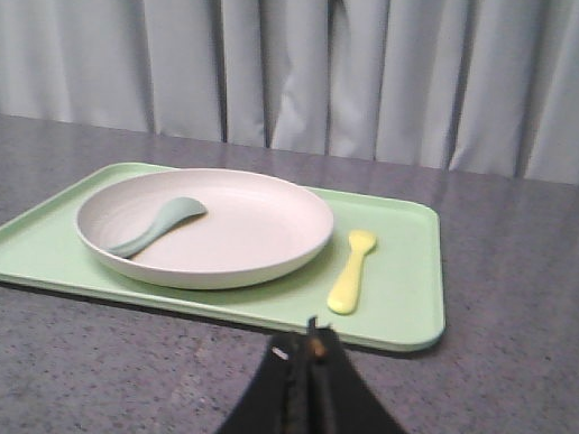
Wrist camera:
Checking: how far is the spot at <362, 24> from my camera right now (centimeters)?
71.6 cm

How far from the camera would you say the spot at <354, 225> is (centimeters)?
56.5 cm

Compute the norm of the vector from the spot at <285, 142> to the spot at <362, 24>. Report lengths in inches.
7.6 in

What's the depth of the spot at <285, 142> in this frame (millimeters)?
802 mm

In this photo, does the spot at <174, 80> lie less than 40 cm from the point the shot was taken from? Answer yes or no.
No

